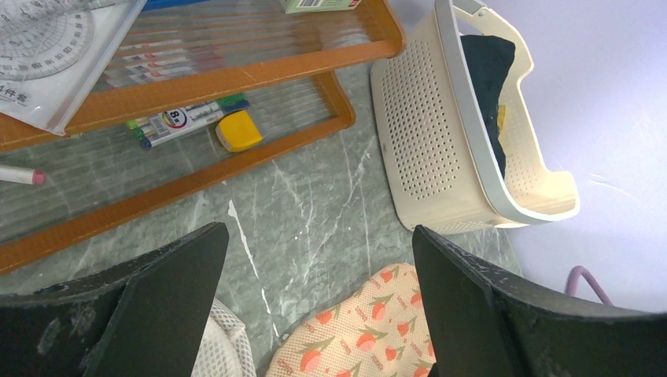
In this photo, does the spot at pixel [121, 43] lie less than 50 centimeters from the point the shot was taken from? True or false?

true

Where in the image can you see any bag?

[370, 330]

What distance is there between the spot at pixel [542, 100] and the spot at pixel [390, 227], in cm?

45.8 centimeters

